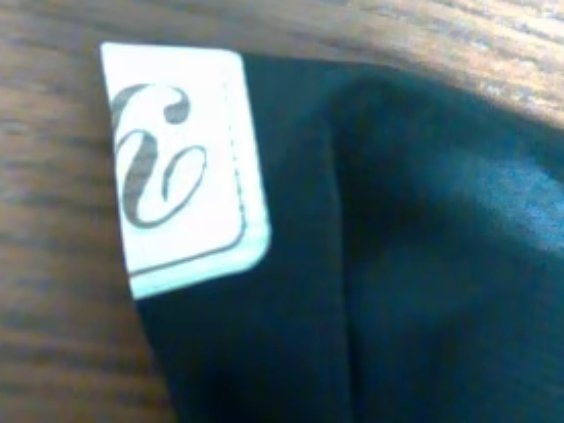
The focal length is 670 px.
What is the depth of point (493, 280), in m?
0.112
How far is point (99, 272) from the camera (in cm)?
9.7
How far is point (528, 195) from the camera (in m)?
0.114
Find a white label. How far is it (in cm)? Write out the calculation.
Pixel: (193, 213)
Edges: (169, 47), (203, 281)
Size in the image = sqrt((203 - 169)^2 + (281 - 47)^2) = 236 px
Real size ≈ 3.5 cm
Distance from the camera = focal length * real size / size in the image = 670 * 3.5 / 236 = 9.9 cm
